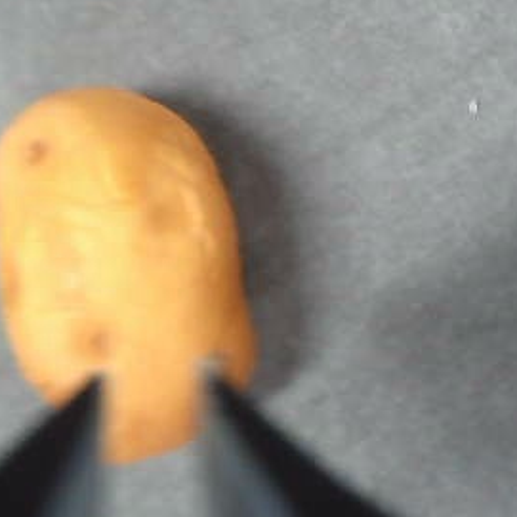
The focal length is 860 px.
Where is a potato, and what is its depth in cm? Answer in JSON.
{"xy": [111, 208], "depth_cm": 18.6}
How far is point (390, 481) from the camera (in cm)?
22.8
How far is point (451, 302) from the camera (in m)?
0.227
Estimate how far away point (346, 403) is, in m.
0.230
